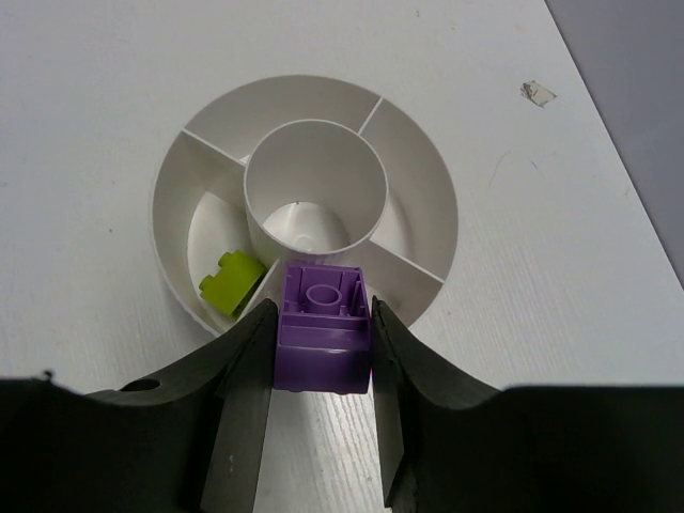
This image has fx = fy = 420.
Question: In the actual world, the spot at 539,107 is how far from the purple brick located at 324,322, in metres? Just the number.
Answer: 0.316

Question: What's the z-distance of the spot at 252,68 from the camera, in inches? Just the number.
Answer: 12.7

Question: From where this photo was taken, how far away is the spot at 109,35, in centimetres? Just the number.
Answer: 31.0

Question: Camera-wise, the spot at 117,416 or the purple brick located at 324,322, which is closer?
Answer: spot at 117,416

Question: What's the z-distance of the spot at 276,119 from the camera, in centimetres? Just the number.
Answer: 23.8

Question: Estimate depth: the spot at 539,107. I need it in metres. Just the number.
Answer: 0.355

